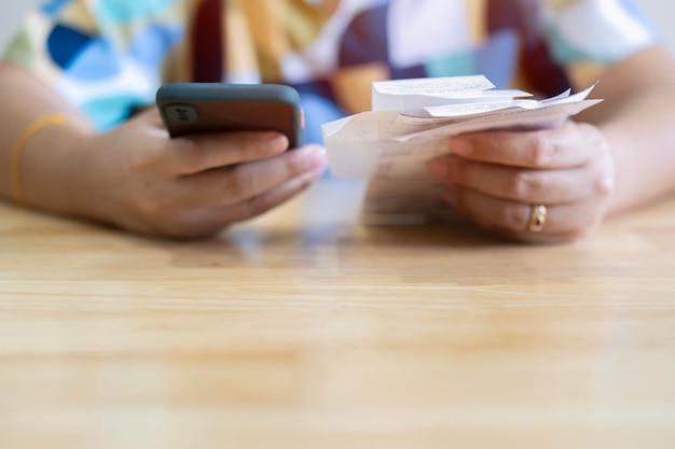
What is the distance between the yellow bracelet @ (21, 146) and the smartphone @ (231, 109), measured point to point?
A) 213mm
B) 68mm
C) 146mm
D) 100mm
A
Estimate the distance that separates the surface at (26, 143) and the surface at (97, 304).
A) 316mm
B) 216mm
B
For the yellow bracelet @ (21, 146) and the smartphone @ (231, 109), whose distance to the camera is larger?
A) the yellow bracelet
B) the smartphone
A
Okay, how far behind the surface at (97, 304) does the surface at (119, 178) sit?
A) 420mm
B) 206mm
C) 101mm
C
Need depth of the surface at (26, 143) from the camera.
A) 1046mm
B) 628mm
B
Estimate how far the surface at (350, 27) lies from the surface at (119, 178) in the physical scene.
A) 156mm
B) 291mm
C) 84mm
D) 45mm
B
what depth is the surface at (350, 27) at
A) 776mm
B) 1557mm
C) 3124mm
A
